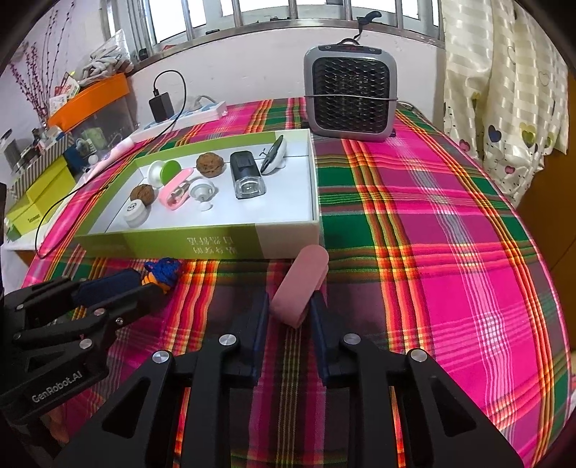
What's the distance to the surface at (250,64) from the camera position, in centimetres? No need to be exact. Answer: 43cm
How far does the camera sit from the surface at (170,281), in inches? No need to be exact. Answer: 5in
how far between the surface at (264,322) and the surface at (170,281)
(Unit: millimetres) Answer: 85mm
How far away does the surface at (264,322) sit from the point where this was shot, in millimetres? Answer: 93mm
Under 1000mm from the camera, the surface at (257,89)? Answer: yes
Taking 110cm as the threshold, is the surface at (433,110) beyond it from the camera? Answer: no
